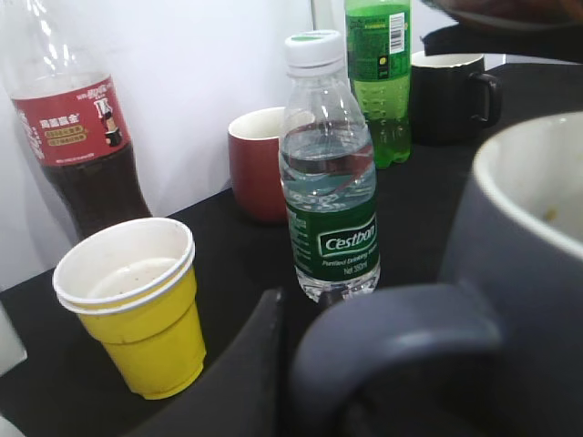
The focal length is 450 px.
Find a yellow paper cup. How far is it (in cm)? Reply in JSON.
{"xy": [138, 310], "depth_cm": 21.2}
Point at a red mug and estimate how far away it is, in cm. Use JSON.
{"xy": [256, 164], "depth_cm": 36.3}
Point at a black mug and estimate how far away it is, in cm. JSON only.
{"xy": [451, 91], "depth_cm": 46.3}
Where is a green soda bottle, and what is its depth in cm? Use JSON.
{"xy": [378, 74], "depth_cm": 41.6}
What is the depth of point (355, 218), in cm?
26.2
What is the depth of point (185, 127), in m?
0.419
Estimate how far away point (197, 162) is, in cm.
43.7
